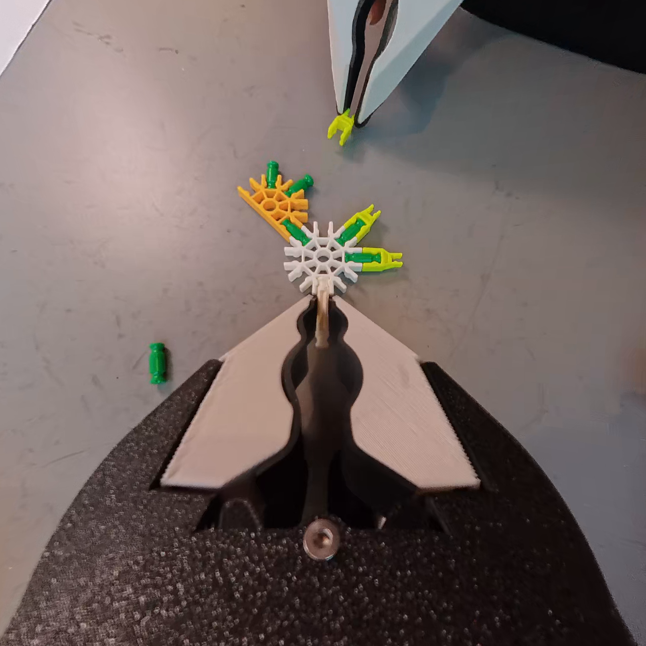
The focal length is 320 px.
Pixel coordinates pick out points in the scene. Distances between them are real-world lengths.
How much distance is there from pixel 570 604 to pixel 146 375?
0.152 m

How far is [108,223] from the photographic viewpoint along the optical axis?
0.164 meters

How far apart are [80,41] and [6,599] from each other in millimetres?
279

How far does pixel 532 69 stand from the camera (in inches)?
8.02

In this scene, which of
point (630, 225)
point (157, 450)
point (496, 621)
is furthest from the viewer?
point (630, 225)

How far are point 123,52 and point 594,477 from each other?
33.0cm

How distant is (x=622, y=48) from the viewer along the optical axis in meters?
0.200

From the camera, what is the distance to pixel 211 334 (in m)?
0.150

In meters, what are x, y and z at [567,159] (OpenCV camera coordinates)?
(0.139, -0.092, 0.185)

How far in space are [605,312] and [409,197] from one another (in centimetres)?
11.4

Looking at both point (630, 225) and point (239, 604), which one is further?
point (630, 225)

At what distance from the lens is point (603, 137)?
190 mm

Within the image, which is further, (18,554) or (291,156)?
(291,156)

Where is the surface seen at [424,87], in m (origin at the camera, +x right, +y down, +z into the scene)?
(0.061, -0.139, 0.197)

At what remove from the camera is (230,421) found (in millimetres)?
77

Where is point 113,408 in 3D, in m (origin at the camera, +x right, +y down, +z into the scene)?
(-0.090, 0.037, 0.139)

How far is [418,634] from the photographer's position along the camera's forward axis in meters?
0.041

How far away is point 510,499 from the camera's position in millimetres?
60

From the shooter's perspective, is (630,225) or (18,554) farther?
(630,225)

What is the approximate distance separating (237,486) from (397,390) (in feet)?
0.150

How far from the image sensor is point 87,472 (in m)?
0.131

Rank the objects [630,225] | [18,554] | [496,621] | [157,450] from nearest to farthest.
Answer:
[496,621]
[157,450]
[18,554]
[630,225]

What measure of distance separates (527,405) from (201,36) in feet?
0.897
